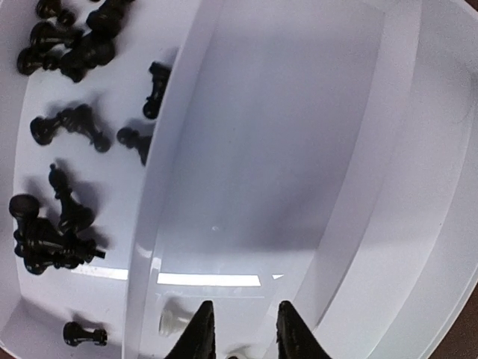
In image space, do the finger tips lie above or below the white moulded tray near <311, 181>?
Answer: In the 2D image, the finger tips are below the white moulded tray near <311, 181>.
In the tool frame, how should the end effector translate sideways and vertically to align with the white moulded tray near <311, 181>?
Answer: The in-plane displacement from the gripper axis to the white moulded tray near <311, 181> amounts to 29 millimeters right and 40 millimeters up.
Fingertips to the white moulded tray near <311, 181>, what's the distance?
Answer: Around 64 millimeters to the white moulded tray near <311, 181>.
